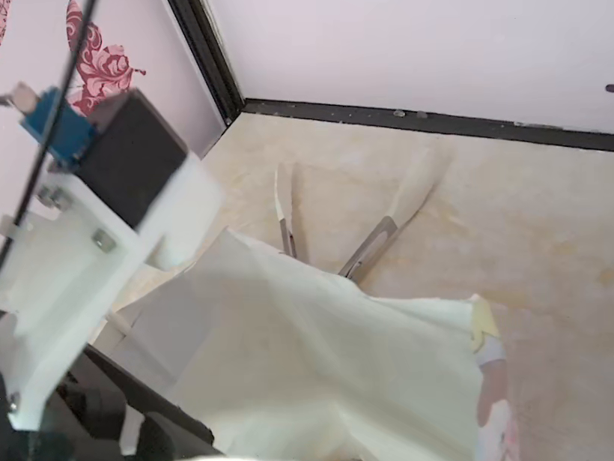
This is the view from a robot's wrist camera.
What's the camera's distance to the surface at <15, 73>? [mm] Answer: 556 mm
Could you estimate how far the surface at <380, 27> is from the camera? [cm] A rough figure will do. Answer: 64 cm
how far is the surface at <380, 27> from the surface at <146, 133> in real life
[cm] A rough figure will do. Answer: 55 cm
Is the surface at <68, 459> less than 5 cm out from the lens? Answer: No
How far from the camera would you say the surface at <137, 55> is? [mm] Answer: 696 mm
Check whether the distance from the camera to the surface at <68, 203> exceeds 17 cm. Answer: No
